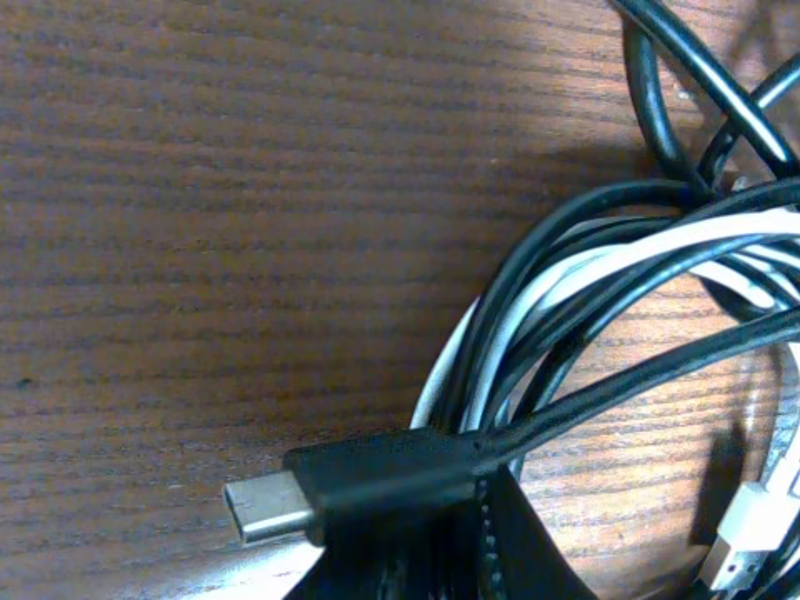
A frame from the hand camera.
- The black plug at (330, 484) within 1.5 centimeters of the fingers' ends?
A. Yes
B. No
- B. No
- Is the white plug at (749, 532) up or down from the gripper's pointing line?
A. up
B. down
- B. down
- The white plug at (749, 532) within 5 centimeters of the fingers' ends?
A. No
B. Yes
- A. No
